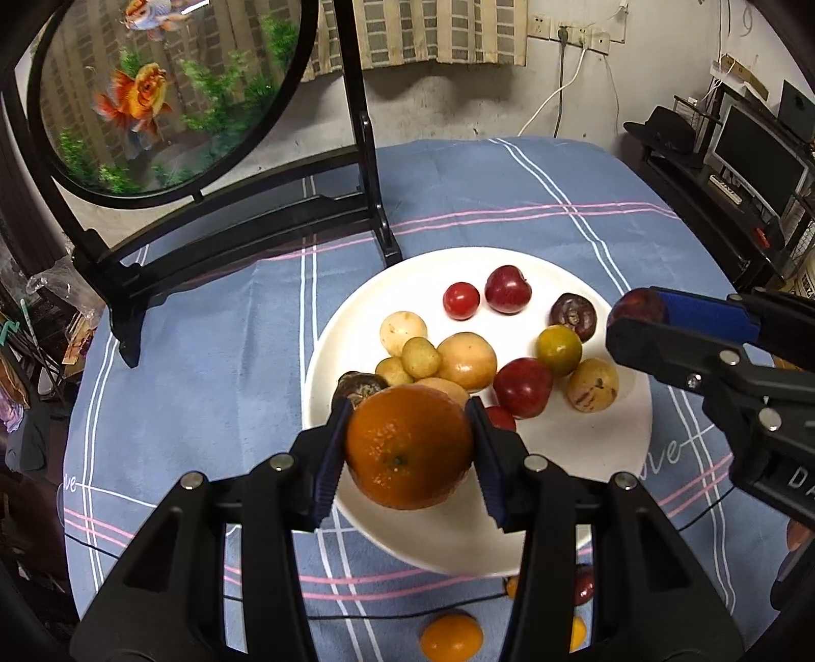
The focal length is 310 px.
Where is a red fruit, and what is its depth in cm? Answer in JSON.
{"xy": [522, 385], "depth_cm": 19.0}
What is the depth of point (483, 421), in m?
0.099
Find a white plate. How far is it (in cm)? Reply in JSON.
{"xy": [454, 536], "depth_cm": 16.3}
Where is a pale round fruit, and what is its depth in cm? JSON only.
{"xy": [420, 357], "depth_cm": 20.3}
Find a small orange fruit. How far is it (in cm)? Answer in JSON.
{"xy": [408, 440], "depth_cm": 8.9}
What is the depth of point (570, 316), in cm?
22.7
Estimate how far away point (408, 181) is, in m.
0.383
